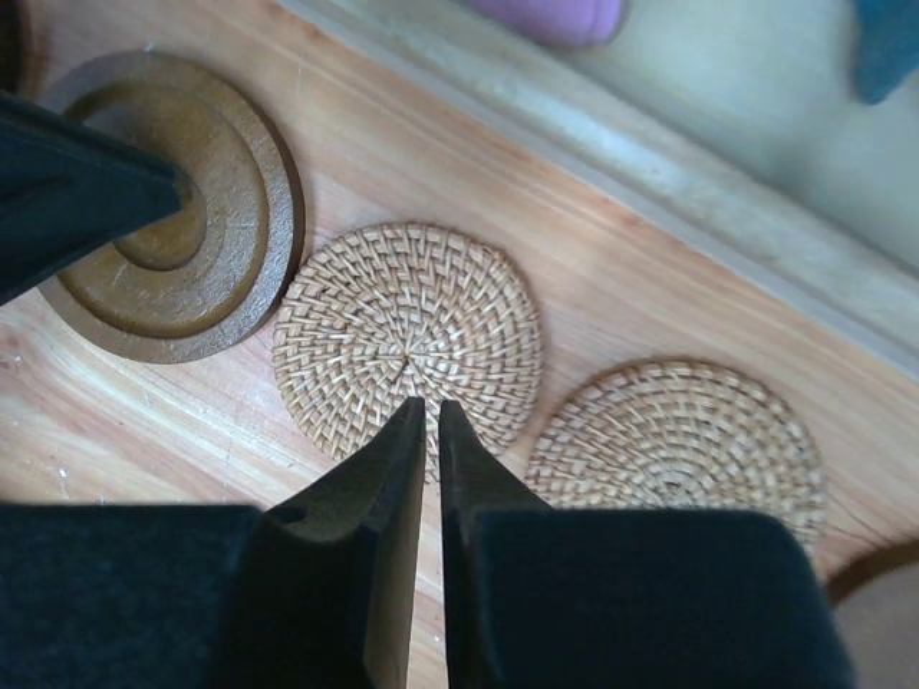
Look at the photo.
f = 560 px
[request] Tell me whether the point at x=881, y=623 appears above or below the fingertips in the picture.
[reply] Below.
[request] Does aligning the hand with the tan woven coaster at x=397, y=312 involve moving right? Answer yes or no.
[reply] No.
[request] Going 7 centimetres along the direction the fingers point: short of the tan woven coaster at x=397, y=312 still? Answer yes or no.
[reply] No.
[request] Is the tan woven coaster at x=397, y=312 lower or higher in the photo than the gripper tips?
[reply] Higher.
